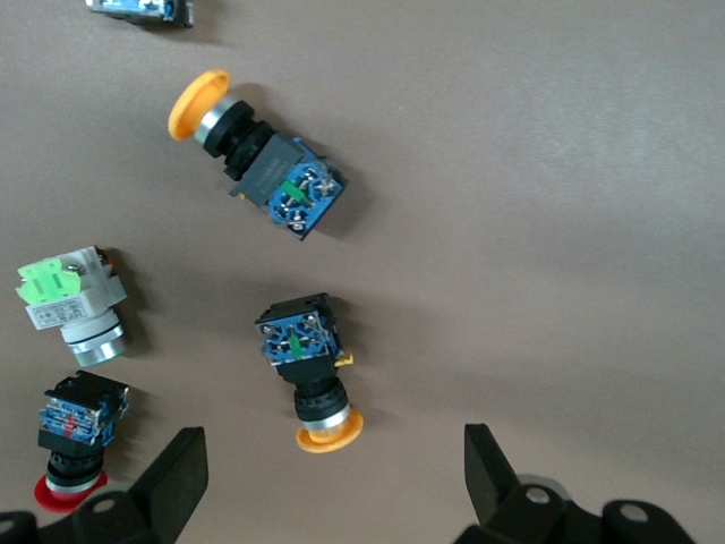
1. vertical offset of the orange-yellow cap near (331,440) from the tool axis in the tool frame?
Down by 0.039 metres.
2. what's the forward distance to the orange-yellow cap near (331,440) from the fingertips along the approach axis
0.069 metres.
